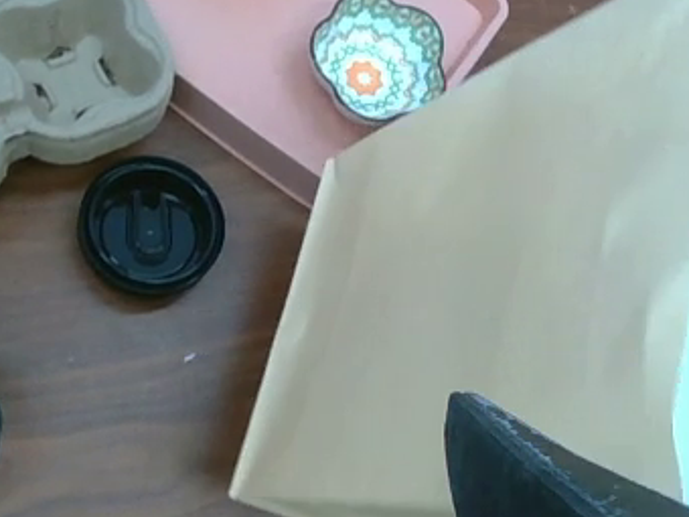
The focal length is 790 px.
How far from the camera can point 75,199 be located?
1.635 feet

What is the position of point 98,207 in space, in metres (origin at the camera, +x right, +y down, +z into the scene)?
(-0.152, -0.031, 0.476)

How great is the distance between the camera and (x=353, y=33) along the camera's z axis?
576mm

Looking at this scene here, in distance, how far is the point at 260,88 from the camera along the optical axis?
554 millimetres

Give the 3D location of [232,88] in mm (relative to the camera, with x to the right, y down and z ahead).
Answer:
(-79, -118, 546)

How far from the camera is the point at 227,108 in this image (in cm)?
51.6

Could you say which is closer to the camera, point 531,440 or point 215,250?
point 531,440

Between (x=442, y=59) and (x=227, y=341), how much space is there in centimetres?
27.2

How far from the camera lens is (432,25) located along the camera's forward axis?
1.857ft

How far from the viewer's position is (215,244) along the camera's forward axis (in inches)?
19.35

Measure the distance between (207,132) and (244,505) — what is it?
25.0 cm

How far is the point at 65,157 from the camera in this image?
0.45 metres

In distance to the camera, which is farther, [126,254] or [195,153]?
[195,153]

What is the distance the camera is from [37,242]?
0.48 meters

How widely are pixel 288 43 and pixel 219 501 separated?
321mm

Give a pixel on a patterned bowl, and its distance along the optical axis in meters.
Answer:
(377, 53), 0.582 meters

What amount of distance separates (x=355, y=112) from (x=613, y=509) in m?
0.46

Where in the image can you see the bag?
[473, 270]

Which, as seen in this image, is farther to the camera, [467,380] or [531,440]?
[467,380]
